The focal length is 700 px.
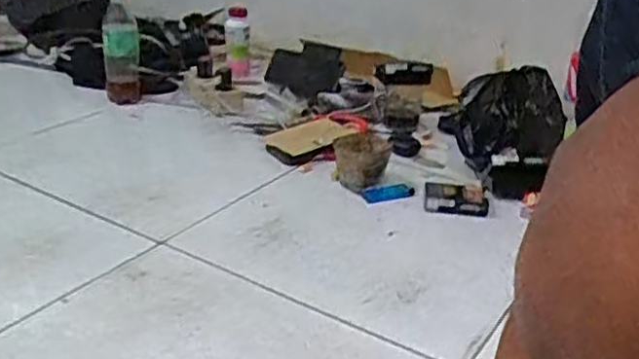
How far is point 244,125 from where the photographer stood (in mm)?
1249

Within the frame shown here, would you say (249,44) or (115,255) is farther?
(249,44)

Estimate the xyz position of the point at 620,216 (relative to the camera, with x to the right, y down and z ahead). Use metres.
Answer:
(0.088, 0.011, 0.201)

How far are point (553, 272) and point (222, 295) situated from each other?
23.67 inches

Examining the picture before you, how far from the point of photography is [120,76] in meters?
1.322

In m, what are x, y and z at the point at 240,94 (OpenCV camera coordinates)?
(-0.156, -0.167, 1.385)

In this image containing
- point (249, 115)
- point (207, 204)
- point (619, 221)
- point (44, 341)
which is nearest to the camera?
point (619, 221)

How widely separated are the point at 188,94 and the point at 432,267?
0.676 meters

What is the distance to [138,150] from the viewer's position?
1.107 m

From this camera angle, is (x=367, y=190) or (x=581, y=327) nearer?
(x=581, y=327)

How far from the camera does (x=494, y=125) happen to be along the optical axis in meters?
1.082

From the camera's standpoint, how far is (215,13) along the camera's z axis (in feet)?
6.322

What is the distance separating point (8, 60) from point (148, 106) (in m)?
0.327

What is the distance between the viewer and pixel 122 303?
2.504 ft

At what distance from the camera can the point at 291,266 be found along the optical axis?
33.49 inches

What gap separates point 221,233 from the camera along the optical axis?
3.005 feet

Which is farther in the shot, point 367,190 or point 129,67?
point 129,67

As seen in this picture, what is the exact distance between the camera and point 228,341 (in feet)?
2.325

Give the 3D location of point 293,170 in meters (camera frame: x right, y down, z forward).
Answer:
(-0.040, -0.014, 1.106)

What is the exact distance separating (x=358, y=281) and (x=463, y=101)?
1.257 ft

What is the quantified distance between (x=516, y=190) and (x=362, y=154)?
0.764 feet

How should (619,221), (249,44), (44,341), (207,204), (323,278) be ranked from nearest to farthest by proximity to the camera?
(619,221) < (44,341) < (323,278) < (207,204) < (249,44)

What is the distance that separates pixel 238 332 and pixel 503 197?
470 mm
